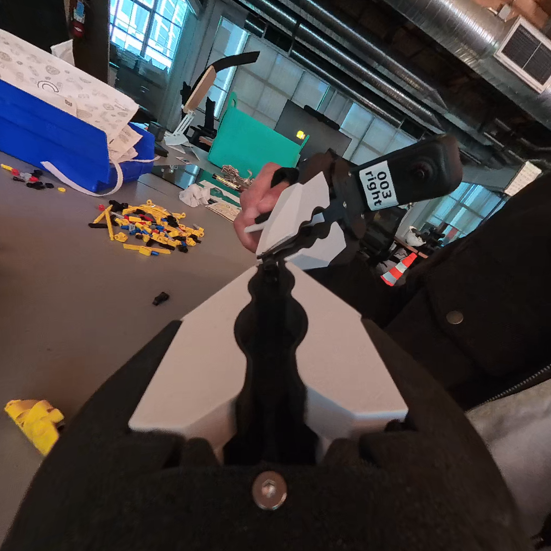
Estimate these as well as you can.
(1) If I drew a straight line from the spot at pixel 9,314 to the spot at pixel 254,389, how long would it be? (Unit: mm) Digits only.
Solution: 206
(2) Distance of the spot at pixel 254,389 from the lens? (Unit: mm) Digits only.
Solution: 251
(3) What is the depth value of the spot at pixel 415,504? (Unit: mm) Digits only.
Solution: 46
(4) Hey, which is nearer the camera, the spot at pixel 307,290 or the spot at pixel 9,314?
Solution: spot at pixel 307,290
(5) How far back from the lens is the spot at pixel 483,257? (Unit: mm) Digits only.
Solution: 335
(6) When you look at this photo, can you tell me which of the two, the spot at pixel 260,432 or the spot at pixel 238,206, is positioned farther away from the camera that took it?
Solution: spot at pixel 238,206
